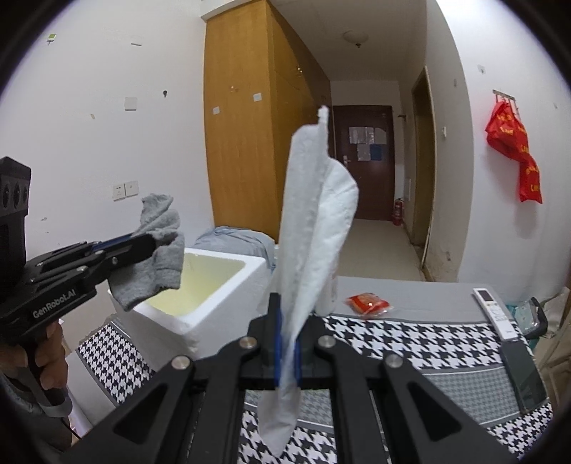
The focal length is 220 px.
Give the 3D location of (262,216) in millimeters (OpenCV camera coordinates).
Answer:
(-172, -195, 1571)

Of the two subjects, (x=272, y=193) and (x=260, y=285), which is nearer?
(x=260, y=285)

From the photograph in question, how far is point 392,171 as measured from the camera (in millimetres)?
3271

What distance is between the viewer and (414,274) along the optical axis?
186.5 centimetres

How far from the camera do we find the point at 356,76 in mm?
2728

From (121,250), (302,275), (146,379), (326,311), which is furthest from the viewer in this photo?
(326,311)

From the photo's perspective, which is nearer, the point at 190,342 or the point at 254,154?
the point at 190,342

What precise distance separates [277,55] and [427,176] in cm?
209.0

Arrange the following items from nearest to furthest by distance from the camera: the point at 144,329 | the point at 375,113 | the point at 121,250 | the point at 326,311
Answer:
the point at 121,250, the point at 144,329, the point at 326,311, the point at 375,113

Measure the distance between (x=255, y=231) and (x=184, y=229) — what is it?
529 millimetres

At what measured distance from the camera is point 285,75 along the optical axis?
4.577 feet

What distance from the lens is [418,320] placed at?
359mm

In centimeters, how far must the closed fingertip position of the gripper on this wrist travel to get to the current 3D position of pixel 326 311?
30.8

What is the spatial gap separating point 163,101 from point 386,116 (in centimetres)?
336.3

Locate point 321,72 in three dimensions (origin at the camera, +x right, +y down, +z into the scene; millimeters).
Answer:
(524, -2525, 2479)

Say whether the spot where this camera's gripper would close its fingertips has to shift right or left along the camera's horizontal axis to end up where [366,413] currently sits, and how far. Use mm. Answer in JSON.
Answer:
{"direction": "right", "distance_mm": 20}

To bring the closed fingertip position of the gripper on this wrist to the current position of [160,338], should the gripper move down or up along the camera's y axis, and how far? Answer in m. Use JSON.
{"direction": "down", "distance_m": 0.065}

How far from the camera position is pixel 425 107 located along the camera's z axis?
5.911 ft

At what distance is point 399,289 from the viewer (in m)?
0.47

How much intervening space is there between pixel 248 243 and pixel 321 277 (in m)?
1.39

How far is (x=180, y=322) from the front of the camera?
182mm

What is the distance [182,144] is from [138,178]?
0.44 meters

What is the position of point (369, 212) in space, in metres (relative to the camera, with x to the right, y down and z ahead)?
(1.477, -0.535, 3.669)

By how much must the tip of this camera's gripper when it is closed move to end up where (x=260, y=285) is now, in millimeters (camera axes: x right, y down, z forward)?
(-36, 21, 169)

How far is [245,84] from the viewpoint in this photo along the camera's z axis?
1237 millimetres

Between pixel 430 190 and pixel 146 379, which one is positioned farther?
pixel 430 190

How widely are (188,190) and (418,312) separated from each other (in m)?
1.53
